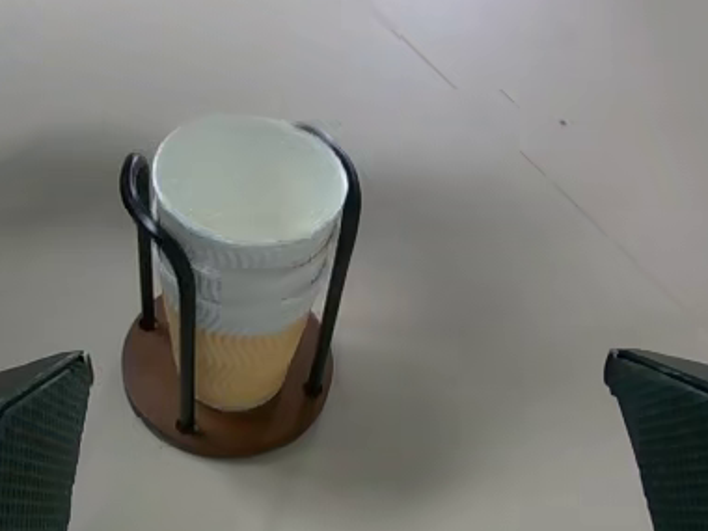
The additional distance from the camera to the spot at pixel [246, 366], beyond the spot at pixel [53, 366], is 20.8 centimetres.
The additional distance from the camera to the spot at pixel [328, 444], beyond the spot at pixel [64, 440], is 24.8 centimetres.
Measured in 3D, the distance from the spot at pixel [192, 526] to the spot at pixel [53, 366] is 23.2 centimetres.
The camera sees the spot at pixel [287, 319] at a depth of 28.3 centimetres.
